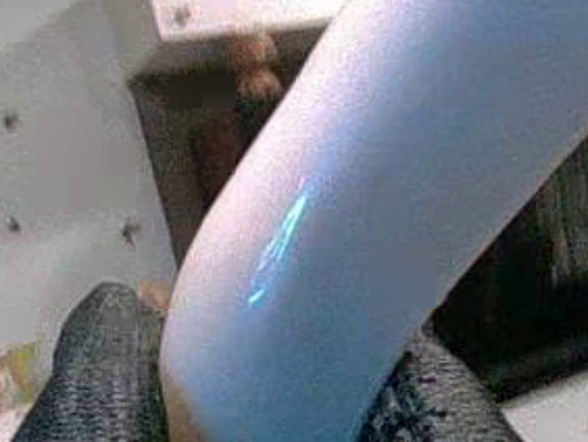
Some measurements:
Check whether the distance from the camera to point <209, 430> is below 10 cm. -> Yep.
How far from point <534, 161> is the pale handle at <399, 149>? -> 1.2 cm.
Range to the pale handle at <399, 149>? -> 7.2 cm.
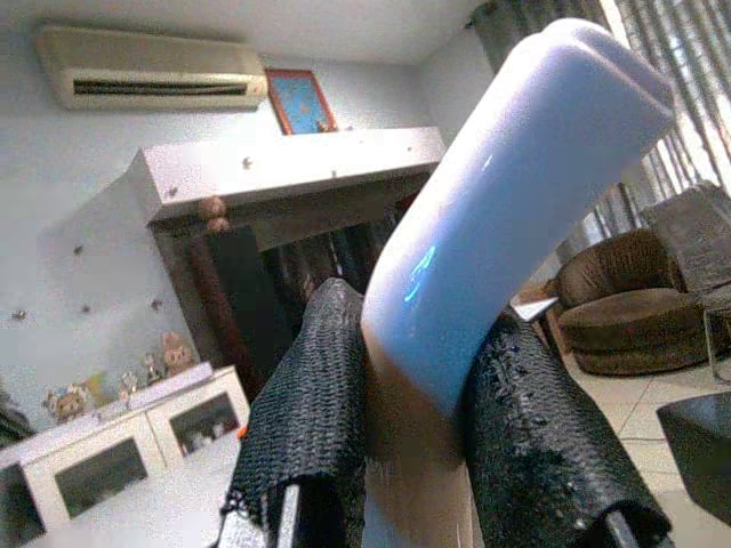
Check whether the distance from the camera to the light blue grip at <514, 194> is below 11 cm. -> Yep.
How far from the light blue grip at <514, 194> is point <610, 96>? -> 1.9 cm.
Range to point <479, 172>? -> 6.9 cm.
